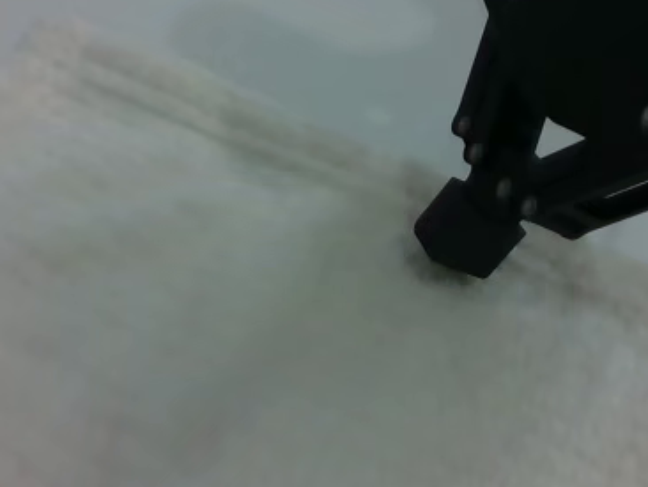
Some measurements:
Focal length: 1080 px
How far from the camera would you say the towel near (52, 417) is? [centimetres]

23.6 cm

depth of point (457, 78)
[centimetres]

36.4 cm

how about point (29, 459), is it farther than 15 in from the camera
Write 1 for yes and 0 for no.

0

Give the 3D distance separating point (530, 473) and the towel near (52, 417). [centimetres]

10.8 cm

